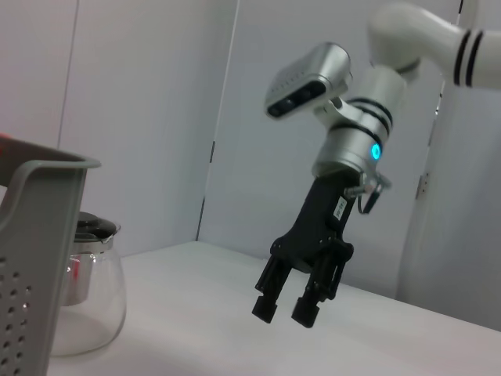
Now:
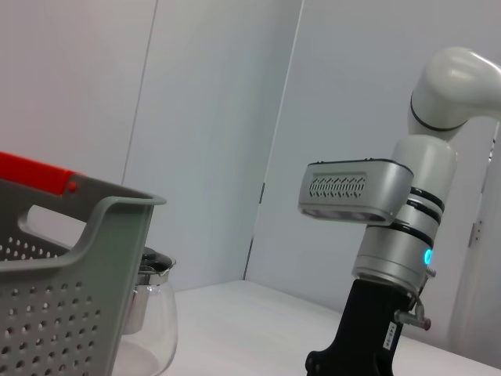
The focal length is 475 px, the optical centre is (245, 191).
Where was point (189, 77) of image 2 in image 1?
[128, 27]
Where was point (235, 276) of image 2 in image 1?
[187, 238]
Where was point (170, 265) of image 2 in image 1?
[114, 231]
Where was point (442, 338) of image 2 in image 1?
[391, 287]
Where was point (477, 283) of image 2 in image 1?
[424, 234]
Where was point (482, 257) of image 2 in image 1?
[428, 208]
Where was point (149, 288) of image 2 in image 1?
[93, 256]
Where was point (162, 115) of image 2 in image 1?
[100, 70]
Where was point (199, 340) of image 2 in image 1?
[150, 305]
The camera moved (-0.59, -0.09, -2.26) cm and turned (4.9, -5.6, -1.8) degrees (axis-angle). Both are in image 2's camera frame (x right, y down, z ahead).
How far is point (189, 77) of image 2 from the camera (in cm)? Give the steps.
In image 1: (128, 27)
Lens distortion: small
Without the rotation = (128, 27) rotated by (-4.9, 5.6, 1.8) degrees = (183, 71)
Disparity in x = 183 - 189 = -6 px, too small to triangulate
Depth ≈ 73.6 cm
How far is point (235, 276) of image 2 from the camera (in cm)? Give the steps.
In image 1: (187, 238)
Lens distortion: small
Without the rotation = (187, 238) rotated by (-4.9, 5.6, 1.8) degrees = (231, 278)
Disparity in x = 231 - 235 = -4 px, too small to triangulate
Depth ≈ 97.2 cm
